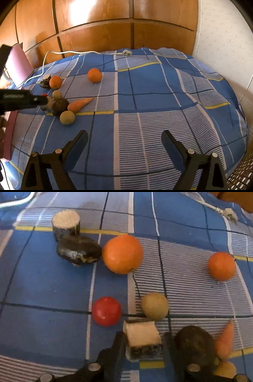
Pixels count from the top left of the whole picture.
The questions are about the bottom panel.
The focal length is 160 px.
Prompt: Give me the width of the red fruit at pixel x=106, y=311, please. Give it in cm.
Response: 2.5 centimetres

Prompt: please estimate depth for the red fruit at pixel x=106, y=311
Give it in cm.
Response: 12.6 centimetres

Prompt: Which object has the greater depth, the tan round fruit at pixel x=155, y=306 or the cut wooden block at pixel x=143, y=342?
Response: the tan round fruit

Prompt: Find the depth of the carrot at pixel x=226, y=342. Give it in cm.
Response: 14.0 centimetres

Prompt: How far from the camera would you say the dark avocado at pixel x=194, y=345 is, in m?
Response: 0.126 metres

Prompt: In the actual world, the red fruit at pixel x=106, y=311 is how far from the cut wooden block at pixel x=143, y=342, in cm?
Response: 3.8 centimetres

